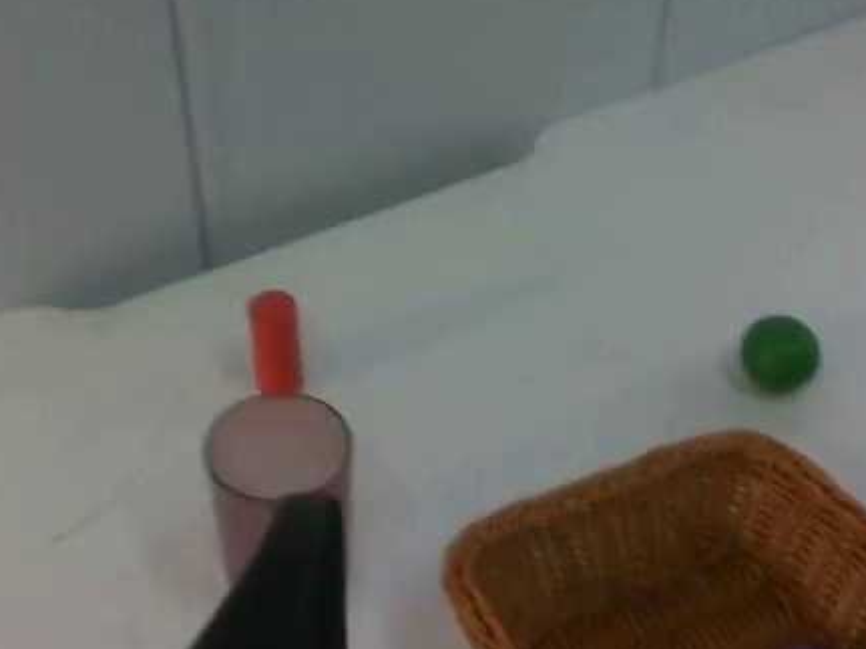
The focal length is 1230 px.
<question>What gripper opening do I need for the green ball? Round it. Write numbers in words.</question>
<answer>four centimetres</answer>
